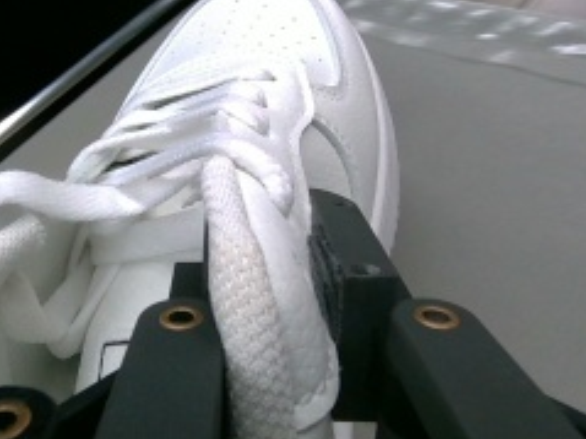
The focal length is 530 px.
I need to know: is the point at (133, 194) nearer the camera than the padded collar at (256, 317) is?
no
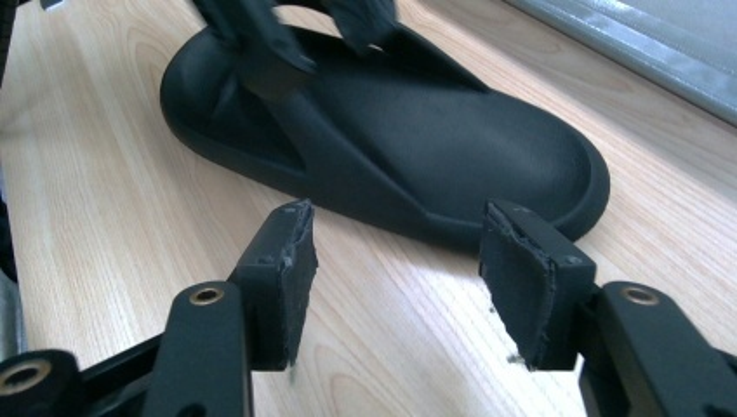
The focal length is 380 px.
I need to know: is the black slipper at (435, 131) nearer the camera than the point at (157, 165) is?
yes
